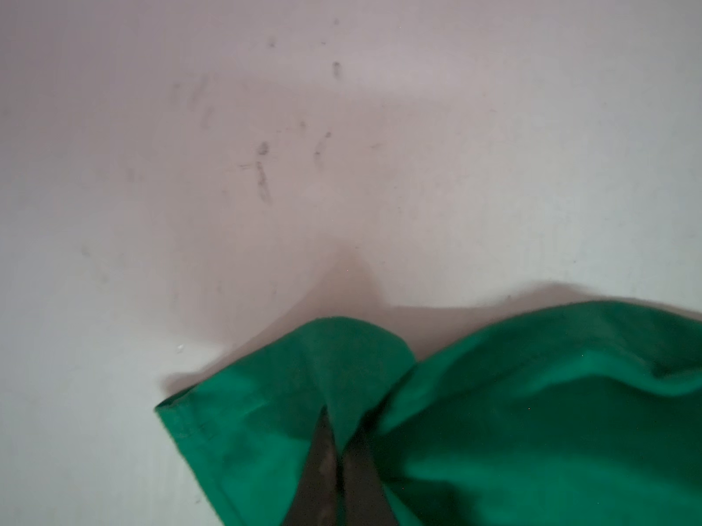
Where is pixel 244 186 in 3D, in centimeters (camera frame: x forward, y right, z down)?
(12.3, -4.6, -3.1)

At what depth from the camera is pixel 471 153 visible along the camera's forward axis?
12.0 cm

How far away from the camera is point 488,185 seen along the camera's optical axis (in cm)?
12.0

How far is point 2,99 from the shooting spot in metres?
0.125

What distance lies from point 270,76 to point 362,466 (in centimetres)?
13.3

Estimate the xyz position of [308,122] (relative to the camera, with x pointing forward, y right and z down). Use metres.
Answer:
(0.122, -0.018, -0.055)

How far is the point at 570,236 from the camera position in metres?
0.120

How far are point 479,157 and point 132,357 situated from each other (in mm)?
169

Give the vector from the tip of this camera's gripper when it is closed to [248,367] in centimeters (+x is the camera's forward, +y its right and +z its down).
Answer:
(2.8, -3.7, -0.8)

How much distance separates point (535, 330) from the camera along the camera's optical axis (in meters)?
0.119

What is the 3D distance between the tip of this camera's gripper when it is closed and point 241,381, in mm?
50

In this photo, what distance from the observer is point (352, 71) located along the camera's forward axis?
120mm

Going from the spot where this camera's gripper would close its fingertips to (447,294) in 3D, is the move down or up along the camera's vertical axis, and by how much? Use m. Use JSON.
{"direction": "up", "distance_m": 0.038}

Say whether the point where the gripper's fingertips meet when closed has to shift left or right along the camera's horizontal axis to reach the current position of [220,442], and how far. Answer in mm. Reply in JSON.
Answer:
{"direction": "left", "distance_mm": 51}

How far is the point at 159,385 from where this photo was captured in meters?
0.129

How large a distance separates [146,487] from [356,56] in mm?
199

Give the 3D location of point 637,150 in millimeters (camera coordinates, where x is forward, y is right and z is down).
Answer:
(118, 109, -40)

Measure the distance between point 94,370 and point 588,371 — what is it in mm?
205

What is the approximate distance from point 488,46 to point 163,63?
0.135 m

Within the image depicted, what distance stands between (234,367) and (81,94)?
13.1 centimetres

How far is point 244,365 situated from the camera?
0.123 meters

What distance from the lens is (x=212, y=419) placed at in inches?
4.90
